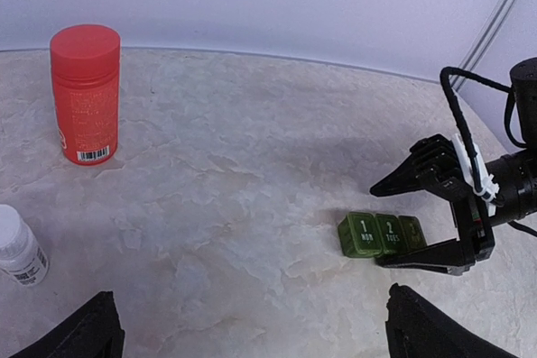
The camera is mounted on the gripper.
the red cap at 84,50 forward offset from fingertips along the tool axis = 0.131m.
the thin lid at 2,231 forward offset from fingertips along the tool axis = 0.041m.
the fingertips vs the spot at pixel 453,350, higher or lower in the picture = Higher.
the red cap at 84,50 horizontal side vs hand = Left.
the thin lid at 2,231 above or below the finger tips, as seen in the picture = Above.
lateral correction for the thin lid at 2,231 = Left.
